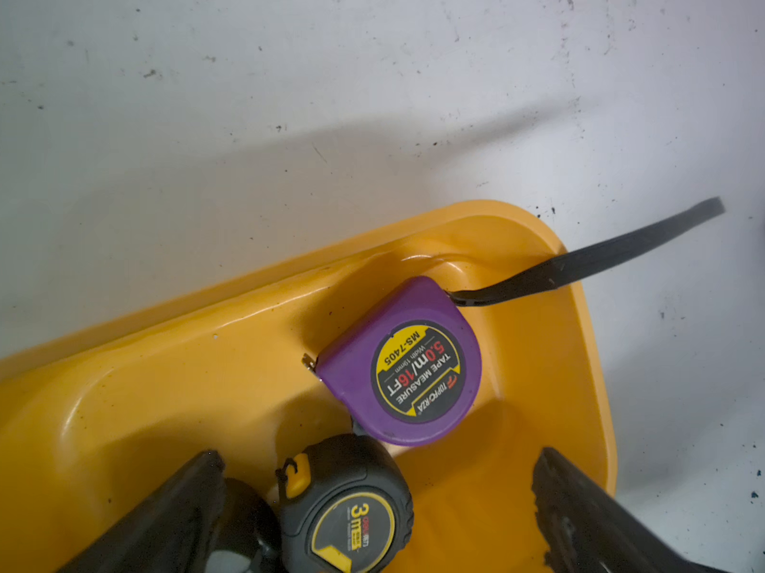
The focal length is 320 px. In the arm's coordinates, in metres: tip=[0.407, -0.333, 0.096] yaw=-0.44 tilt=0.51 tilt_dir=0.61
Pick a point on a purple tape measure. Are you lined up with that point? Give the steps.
Purple tape measure: pixel (401, 366)
Spot straight below the gripper: (348, 397)
Gap right in the image ~ 0.024 m
Gap up in the image ~ 0.012 m
Image right, in the arm's axes = (cos(yaw), sin(yaw)) = (cos(-0.44), sin(-0.44)) = (0.905, -0.426)
Image up, in the arm's axes = (-sin(yaw), cos(yaw)) = (0.426, 0.905)
Move = gap right * image right + gap up * image up = 0.024 * (0.905, -0.426) + 0.012 * (0.426, 0.905) = (0.027, 0.001) m
Target = tip + move = (0.407, -0.333) + (0.027, 0.001) = (0.434, -0.332) m
Distance to move = sqrt(0.027**2 + 0.001**2) = 0.027 m
Lined up (within 0.02 m)? 0.027 >= 0.02, so no
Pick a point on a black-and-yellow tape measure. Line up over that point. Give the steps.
Black-and-yellow tape measure: pixel (344, 492)
Spot straight below the gripper: (348, 397)
Gap right in the image ~ -0.004 m
Gap up in the image ~ -0.037 m
Image right, in the arm's axes = (cos(yaw), sin(yaw)) = (cos(-0.44), sin(-0.44)) = (0.905, -0.426)
Image up, in the arm's axes = (-sin(yaw), cos(yaw)) = (0.426, 0.905)
Move = gap right * image right + gap up * image up = -0.004 * (0.905, -0.426) + (-0.037) * (0.426, 0.905) = (-0.019, -0.032) m
Target = tip + move = (0.407, -0.333) + (-0.019, -0.032) = (0.388, -0.365) m
Distance to move = sqrt((-0.019)**2 + (-0.032)**2) = 0.037 m
Lined up before moving (within 0.02 m)? 0.037 >= 0.02, so no
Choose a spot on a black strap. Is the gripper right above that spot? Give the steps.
Black strap: pixel (571, 267)
Spot straight below the gripper: (348, 397)
Gap right in the image ~ 0.084 m
Gap up in the image ~ 0.055 m
Image right, in the arm's axes = (cos(yaw), sin(yaw)) = (cos(-0.44), sin(-0.44)) = (0.905, -0.426)
Image up, in the arm's axes = (-sin(yaw), cos(yaw)) = (0.426, 0.905)
Move = gap right * image right + gap up * image up = 0.084 * (0.905, -0.426) + 0.055 * (0.426, 0.905) = (0.099, 0.014) m
Target = tip + move = (0.407, -0.333) + (0.099, 0.014) = (0.506, -0.319) m
Distance to move = sqrt(0.099**2 + 0.014**2) = 0.100 m
Lined up (within 0.02 m)? 0.100 >= 0.02, so no
